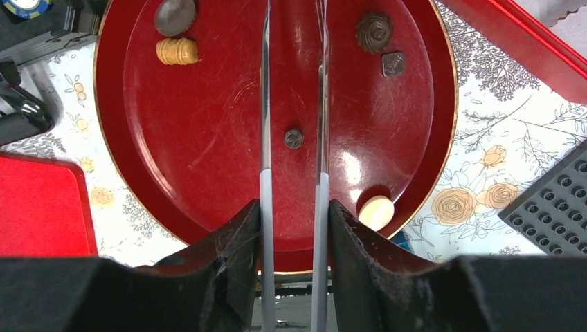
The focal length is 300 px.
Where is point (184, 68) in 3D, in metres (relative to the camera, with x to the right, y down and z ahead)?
(-0.099, -0.090, 0.263)

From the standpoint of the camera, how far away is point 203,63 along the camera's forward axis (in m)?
0.26

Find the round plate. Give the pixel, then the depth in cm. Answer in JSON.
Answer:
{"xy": [208, 138], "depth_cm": 28.5}

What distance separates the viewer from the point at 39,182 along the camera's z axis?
32.7 centimetres

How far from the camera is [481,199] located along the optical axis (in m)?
0.27

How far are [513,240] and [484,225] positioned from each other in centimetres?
3.3

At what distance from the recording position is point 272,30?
0.800 feet

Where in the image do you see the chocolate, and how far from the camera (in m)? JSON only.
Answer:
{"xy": [374, 31], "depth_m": 0.220}

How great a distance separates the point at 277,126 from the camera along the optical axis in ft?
0.89

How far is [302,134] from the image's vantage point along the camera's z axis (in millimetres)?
268

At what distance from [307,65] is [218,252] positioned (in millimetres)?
203

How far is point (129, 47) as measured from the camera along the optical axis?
0.26 metres

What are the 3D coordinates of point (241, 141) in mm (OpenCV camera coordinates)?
(-52, -26, 281)

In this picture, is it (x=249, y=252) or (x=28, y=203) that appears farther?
(x=28, y=203)

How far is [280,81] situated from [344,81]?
0.05 m

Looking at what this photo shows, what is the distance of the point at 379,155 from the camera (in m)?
0.27

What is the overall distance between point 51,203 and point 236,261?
1.196 feet

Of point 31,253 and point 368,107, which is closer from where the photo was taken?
point 368,107

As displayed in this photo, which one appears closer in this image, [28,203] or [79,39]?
[79,39]
